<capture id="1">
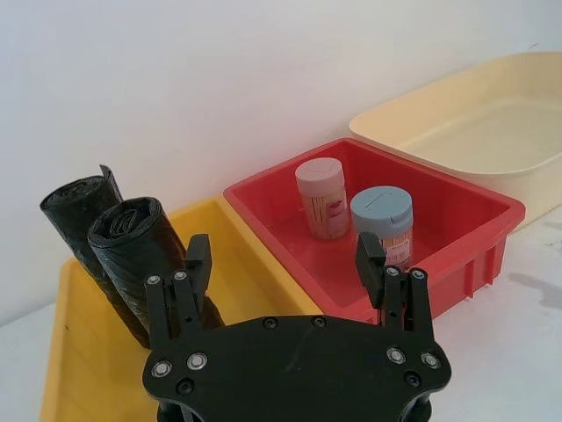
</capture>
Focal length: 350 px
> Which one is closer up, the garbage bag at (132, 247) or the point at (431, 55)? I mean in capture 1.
garbage bag at (132, 247)
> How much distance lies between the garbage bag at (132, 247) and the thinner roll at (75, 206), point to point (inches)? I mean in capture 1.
3.8
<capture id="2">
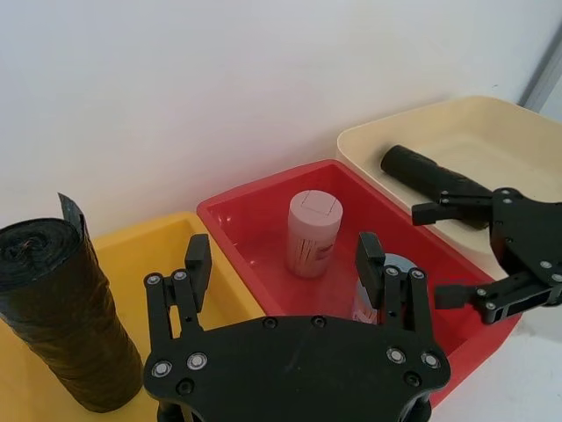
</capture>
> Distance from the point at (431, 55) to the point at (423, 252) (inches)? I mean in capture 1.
15.2
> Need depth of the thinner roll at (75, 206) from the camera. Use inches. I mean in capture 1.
9.3
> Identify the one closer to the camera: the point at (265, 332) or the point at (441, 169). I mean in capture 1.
point at (265, 332)
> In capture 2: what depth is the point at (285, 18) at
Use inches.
13.6
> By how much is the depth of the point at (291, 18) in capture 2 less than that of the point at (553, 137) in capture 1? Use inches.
5.4
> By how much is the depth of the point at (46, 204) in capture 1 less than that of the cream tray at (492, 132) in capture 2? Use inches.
14.8
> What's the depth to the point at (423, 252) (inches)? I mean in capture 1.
13.7
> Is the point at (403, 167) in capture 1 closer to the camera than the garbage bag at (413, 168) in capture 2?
Yes
